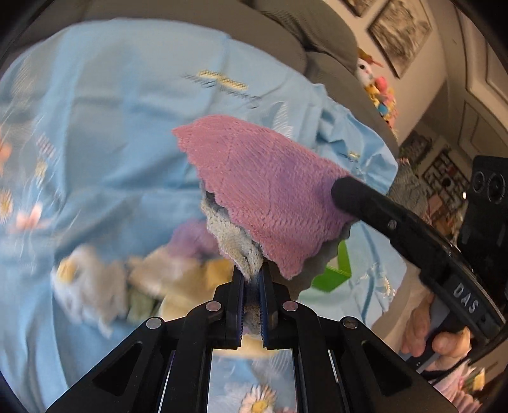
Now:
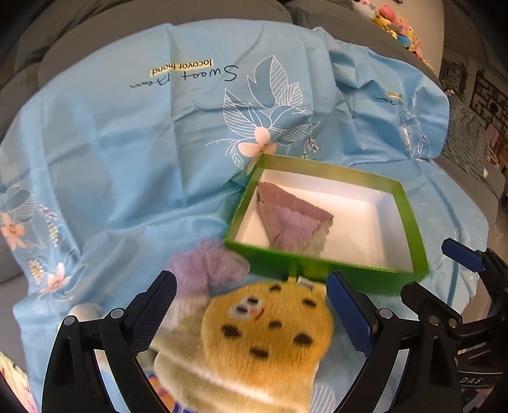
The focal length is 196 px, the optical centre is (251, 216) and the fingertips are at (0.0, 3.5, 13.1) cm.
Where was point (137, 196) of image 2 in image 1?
[142, 165]
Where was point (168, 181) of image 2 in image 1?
[176, 163]
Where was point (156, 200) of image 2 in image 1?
[156, 176]
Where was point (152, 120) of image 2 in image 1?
[187, 111]
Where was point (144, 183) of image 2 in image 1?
[153, 157]
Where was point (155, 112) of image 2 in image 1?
[192, 105]
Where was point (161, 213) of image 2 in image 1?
[155, 188]
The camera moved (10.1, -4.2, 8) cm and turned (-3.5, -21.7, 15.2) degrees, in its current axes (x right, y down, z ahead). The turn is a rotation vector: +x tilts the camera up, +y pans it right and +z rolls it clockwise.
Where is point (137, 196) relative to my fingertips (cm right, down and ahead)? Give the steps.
Same point in image 1: (142, 165)
Lens distortion: significant, but it mostly cancels in the depth
With the camera's turn undone = (142, 165) rotated by (3.5, 21.7, -15.2) degrees = (215, 177)
Disparity in x = 215 - 137 = 78 px
Pixels from centre = 215 - 251 = -36 px
Depth = (focal length * move right - pixels from centre * move ahead) / disparity = (196 * 10.1 - (-36) * 8) / 78 = (1979.6 - (-288)) / 78 = 2267.6 / 78 = 29.1 cm
Right of the camera ≈ -19.5 cm
Down from the camera ≈ -3.5 cm
From the fingertips = (right, down, depth) - fingertips = (-19.5, -3.5, 29.1) - (0.0, 3.5, 13.1) = (-19.5, -7.0, 16.0) cm
Between the fingers? no
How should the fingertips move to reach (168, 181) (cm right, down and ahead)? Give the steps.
Same point in image 1: (176, 163)
Lens distortion: small
With the camera's turn undone = (176, 163) rotated by (3.5, 21.7, -15.2) degrees = (240, 165)
Disparity in x = 240 - 168 = 72 px
Pixels from centre = 240 - 251 = -11 px
Depth = (focal length * move right - pixels from centre * move ahead) / disparity = (196 * 10.1 - (-11) * 8) / 72 = (1979.6 - (-88)) / 72 = 2067.6 / 72 = 28.7 cm
Right of the camera ≈ -13.3 cm
Down from the camera ≈ -5.6 cm
From the fingertips = (right, down, depth) - fingertips = (-13.3, -5.6, 28.7) - (0.0, 3.5, 13.1) = (-13.3, -9.1, 15.6) cm
Between the fingers? no
